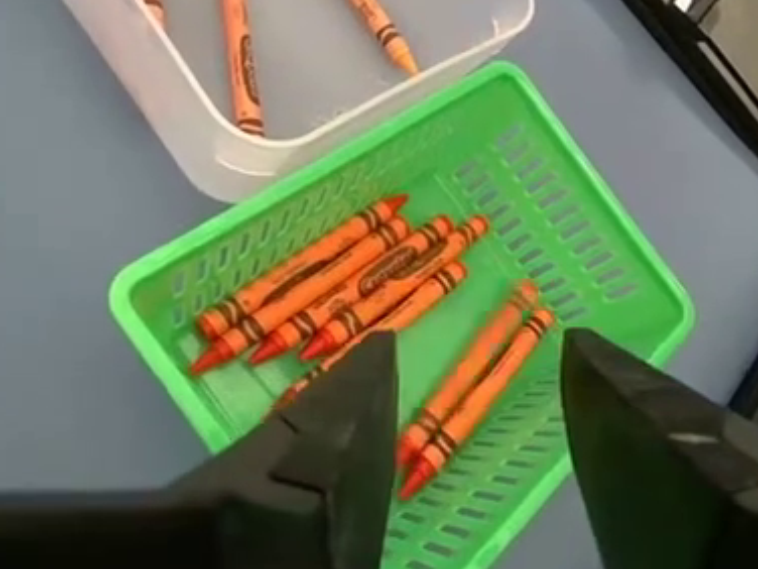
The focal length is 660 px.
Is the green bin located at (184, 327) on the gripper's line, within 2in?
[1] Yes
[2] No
2
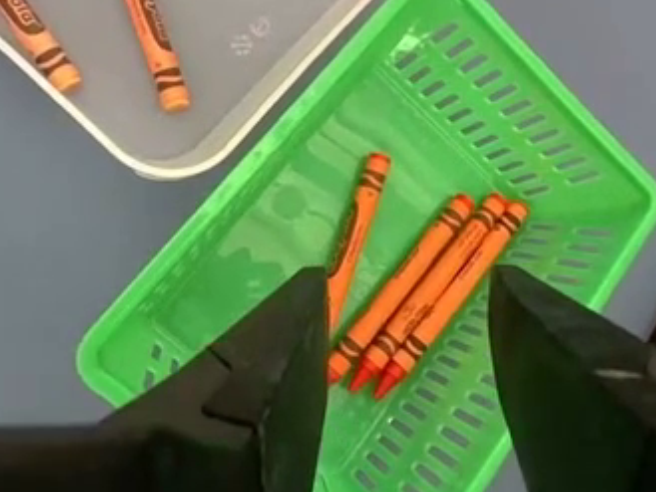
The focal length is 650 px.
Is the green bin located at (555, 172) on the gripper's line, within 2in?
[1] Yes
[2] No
2
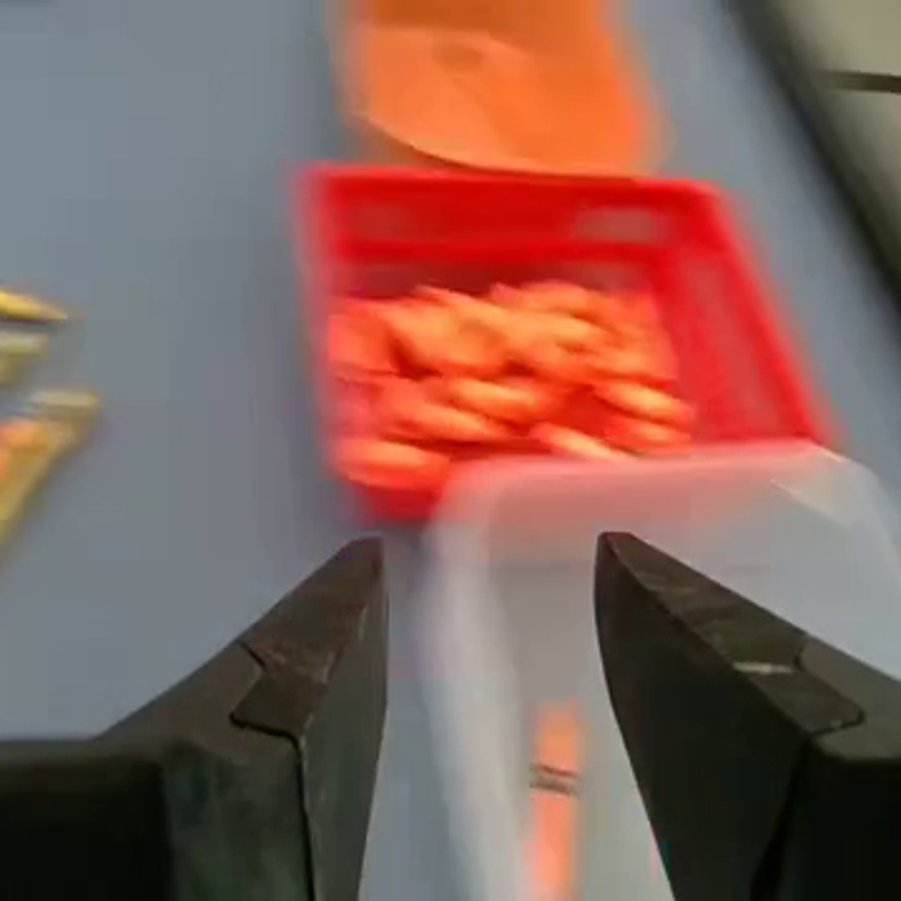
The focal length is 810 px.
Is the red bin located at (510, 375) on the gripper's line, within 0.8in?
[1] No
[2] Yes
1
